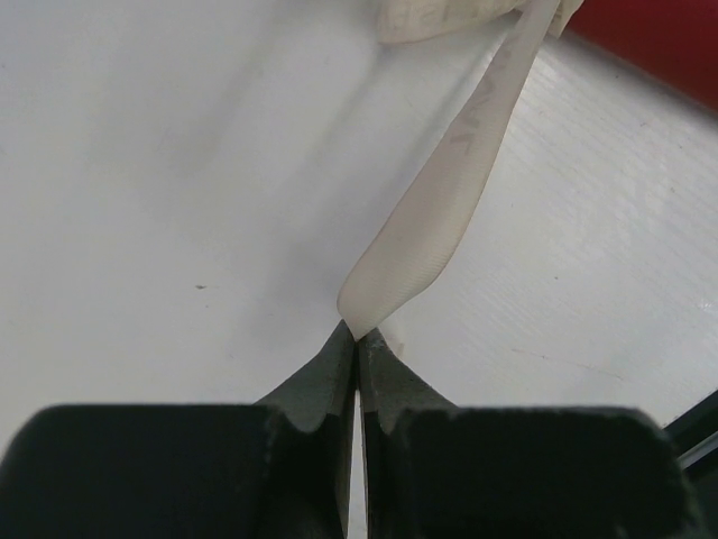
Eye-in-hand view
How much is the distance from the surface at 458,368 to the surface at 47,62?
I get 29.5 cm.
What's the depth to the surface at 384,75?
Approximately 21.8 cm.
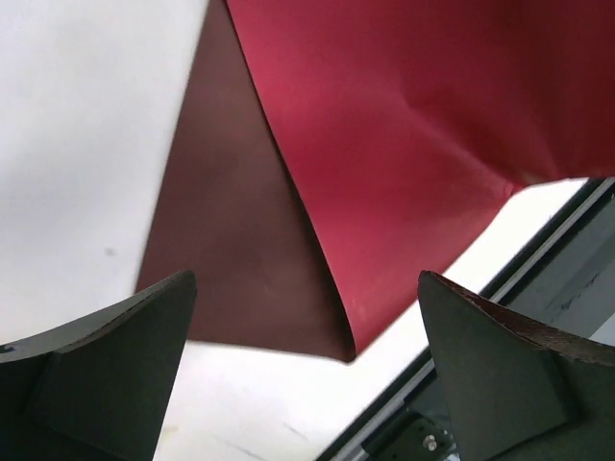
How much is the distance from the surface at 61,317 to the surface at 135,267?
I get 6.1 cm.
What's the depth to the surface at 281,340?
Approximately 31.2 cm.
